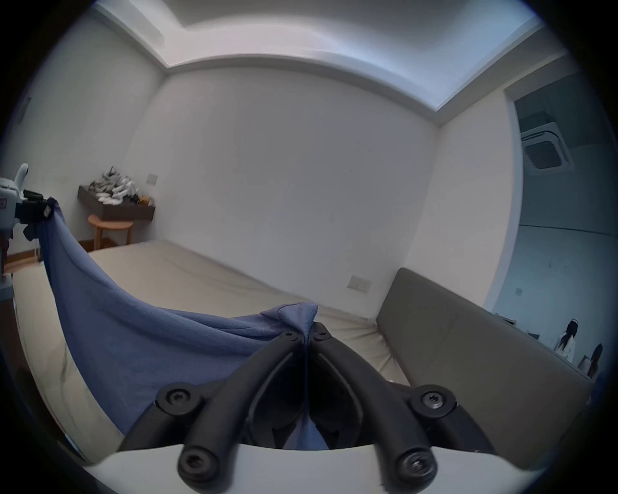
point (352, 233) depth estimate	134.0 centimetres
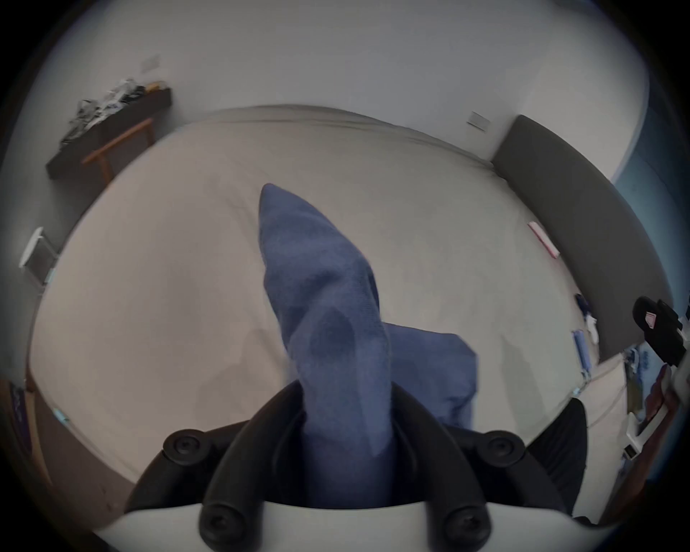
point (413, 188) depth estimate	53.7 centimetres
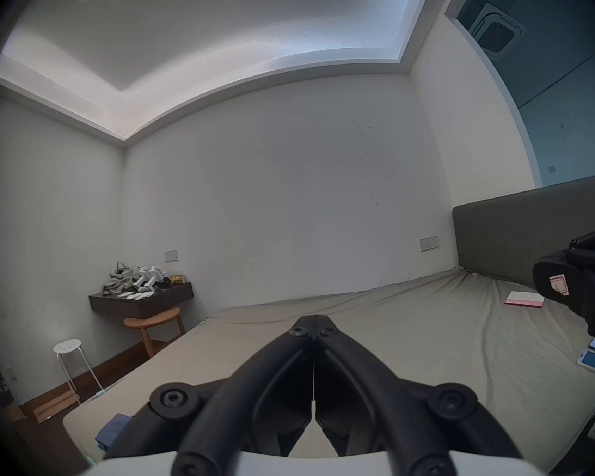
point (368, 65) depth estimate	124.8 centimetres
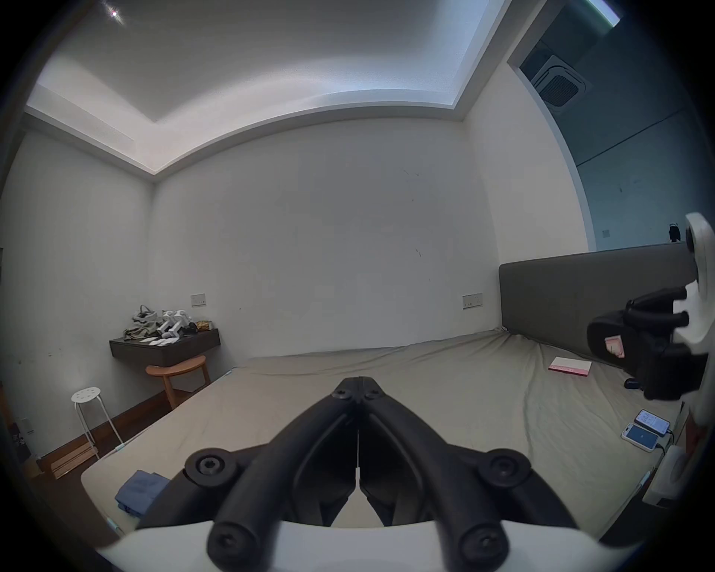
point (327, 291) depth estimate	146.0 centimetres
